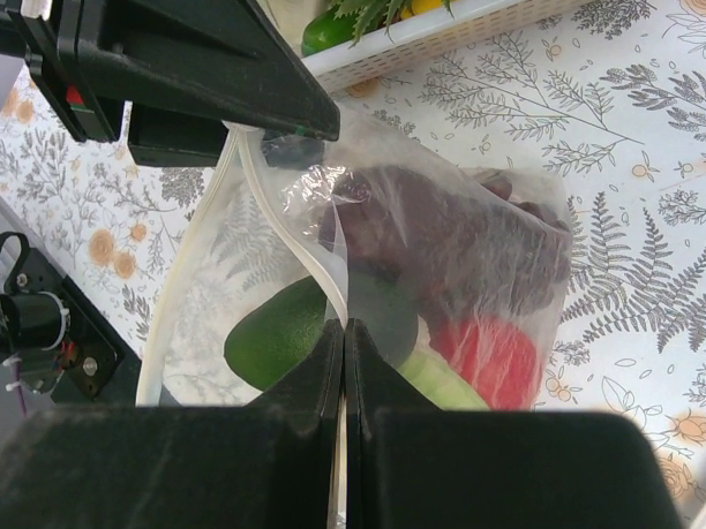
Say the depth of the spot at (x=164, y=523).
1.2 inches
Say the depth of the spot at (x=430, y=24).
10.2 inches
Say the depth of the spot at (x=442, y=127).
14.3 inches
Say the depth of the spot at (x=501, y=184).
13.2 inches
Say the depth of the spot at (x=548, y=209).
12.9 inches
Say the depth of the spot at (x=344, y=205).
7.6 inches
